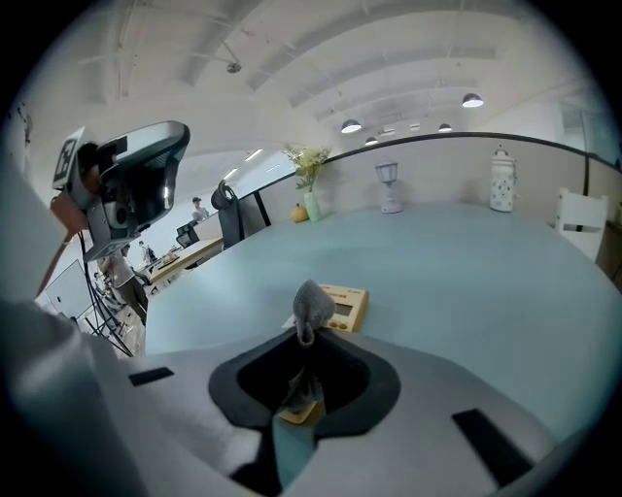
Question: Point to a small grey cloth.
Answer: <310, 304>

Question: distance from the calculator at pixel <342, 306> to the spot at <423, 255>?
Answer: Roughly 17.3 centimetres

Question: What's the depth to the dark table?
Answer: Not in the image

